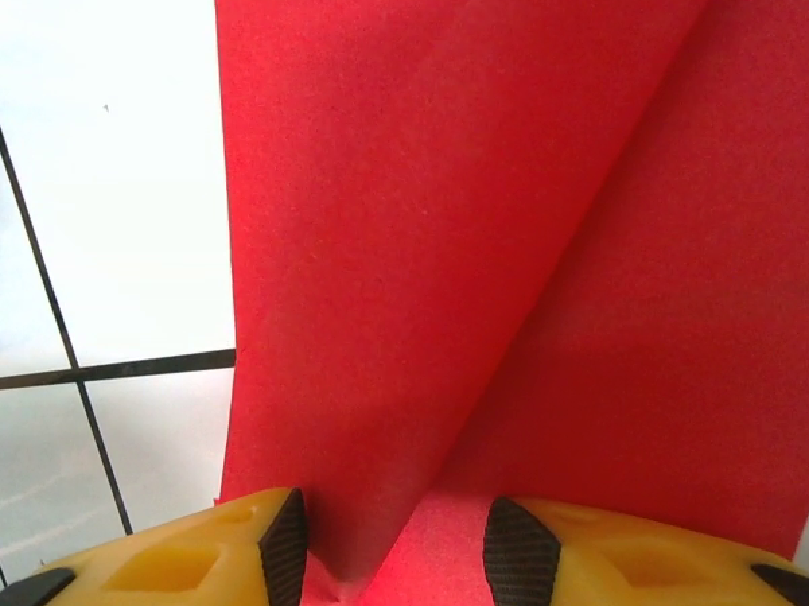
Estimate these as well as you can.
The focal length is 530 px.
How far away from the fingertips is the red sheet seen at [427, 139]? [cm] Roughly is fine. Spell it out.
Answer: Six centimetres
